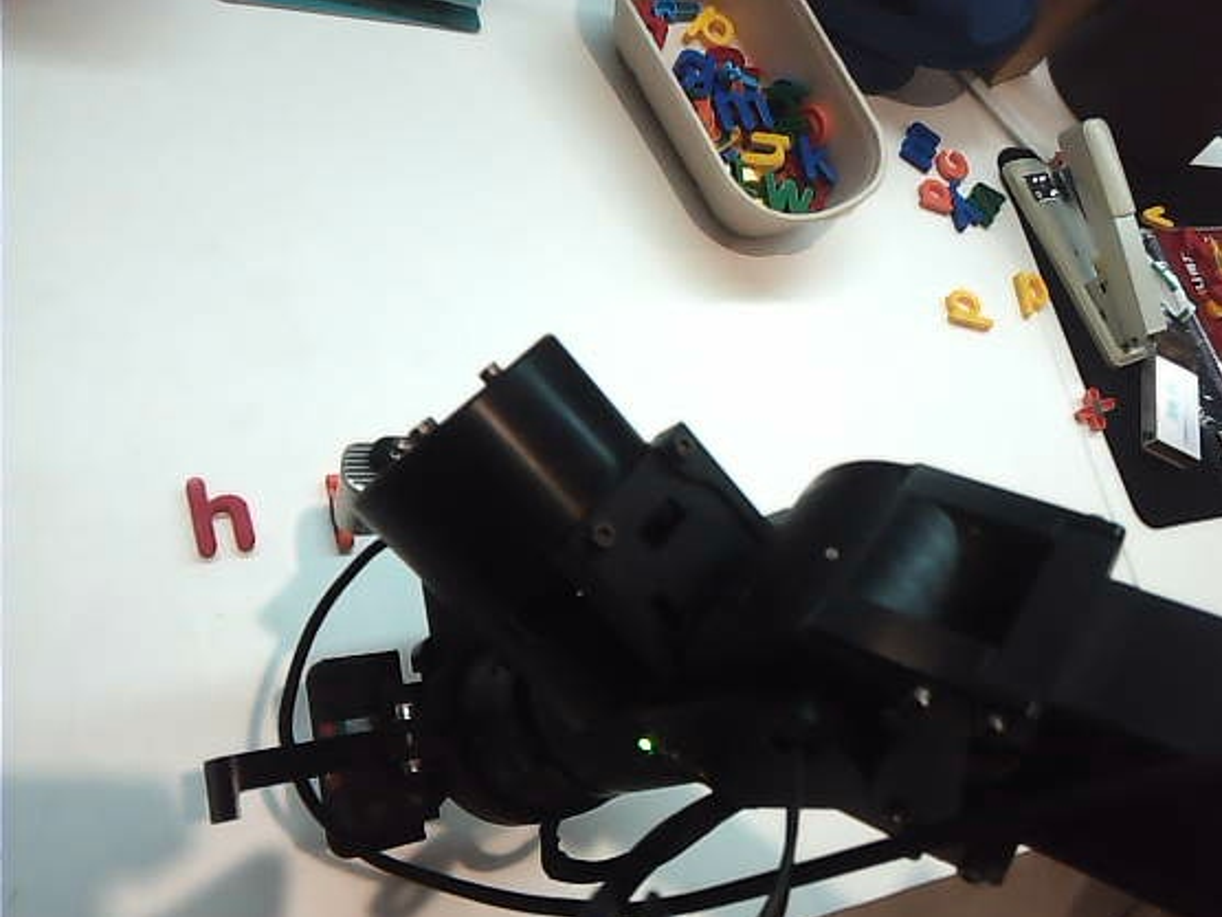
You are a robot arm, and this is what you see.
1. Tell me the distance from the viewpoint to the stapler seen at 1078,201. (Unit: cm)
Somewhere near 67.2 cm.
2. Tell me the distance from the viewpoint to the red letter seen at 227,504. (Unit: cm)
Somewhere near 39.8 cm.
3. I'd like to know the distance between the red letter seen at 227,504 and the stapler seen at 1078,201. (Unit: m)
Somewhere around 0.555 m.
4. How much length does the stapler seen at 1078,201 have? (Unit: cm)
Roughly 14.9 cm.
